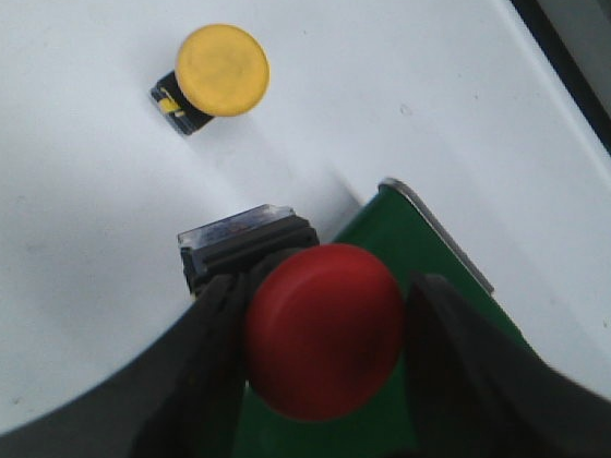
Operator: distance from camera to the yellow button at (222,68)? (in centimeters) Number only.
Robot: 21.7
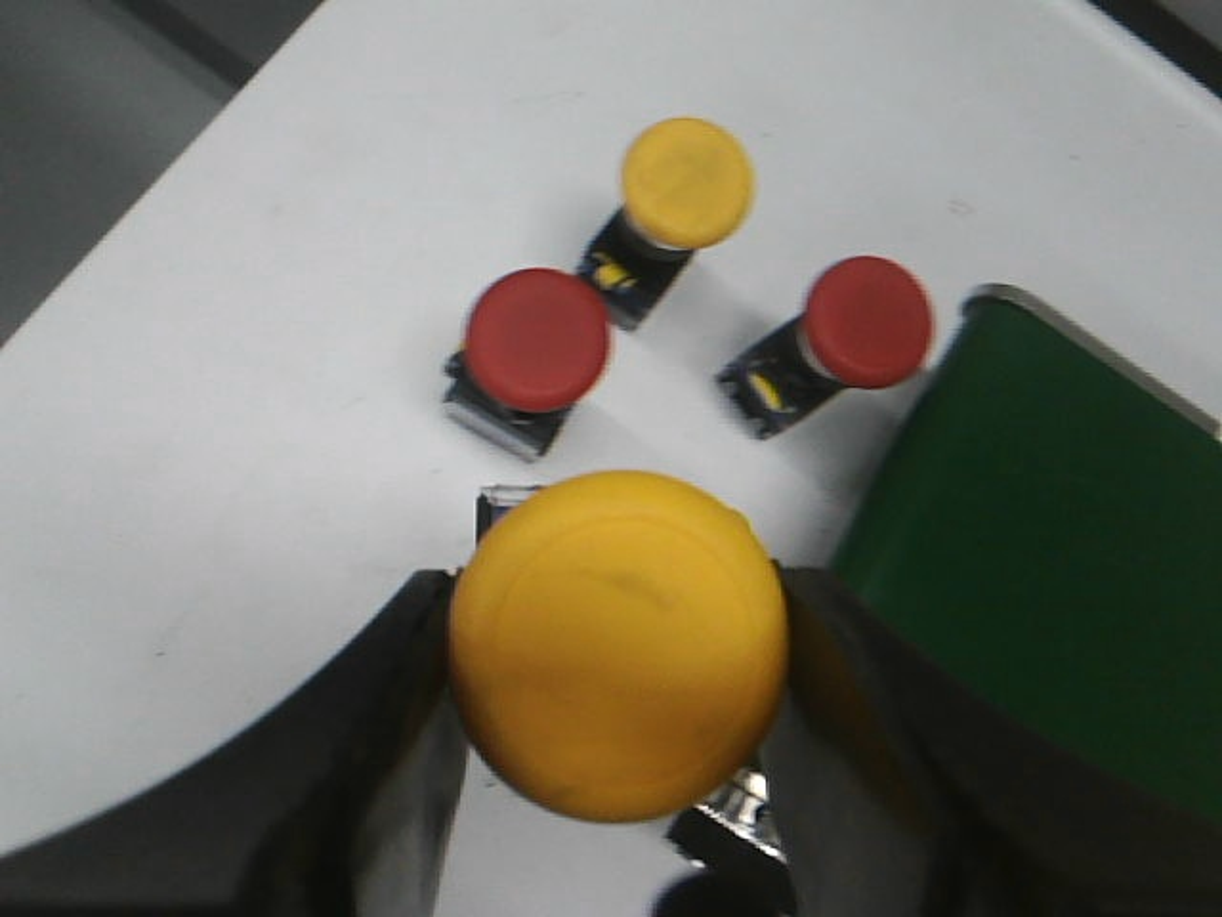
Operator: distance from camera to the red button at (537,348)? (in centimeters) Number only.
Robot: 24.0
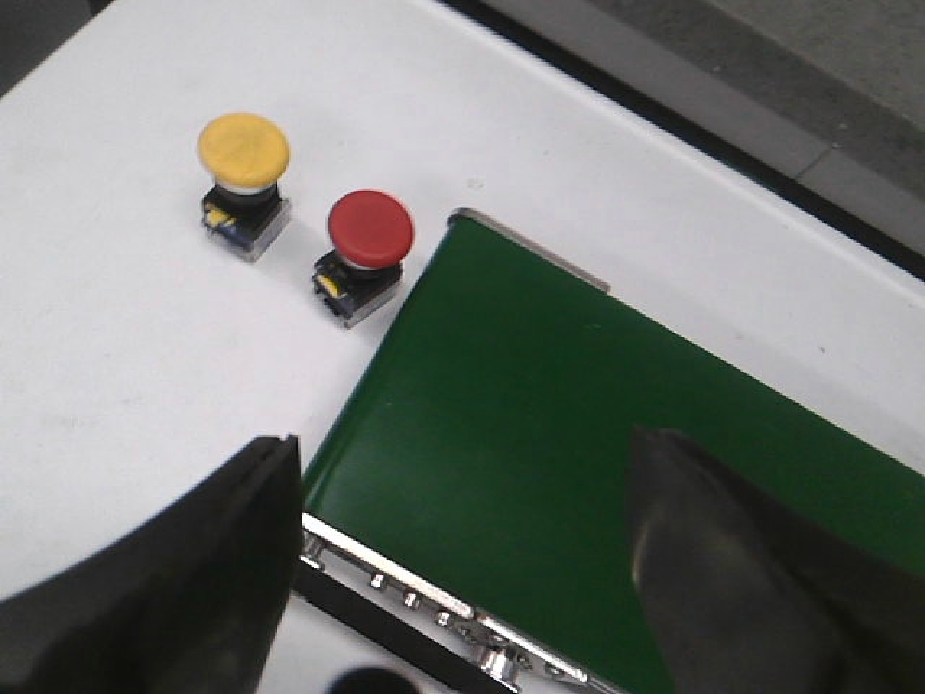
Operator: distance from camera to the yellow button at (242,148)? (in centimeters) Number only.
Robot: 30.9
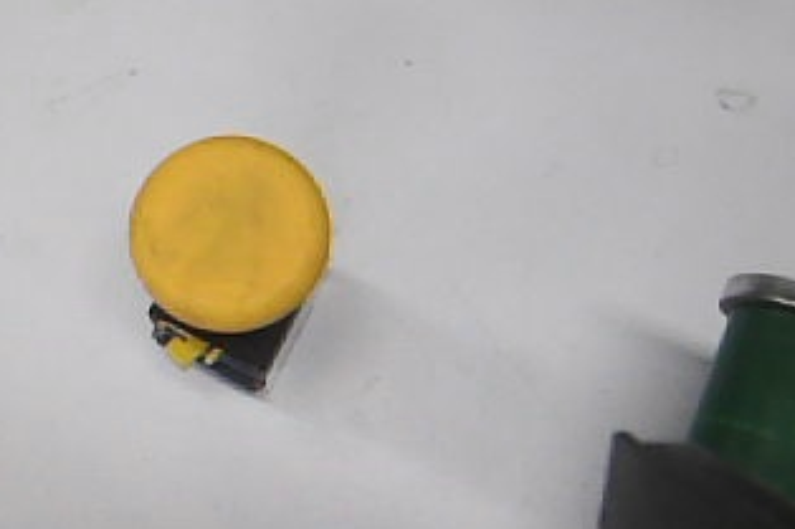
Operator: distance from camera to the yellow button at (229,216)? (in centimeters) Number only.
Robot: 23.5
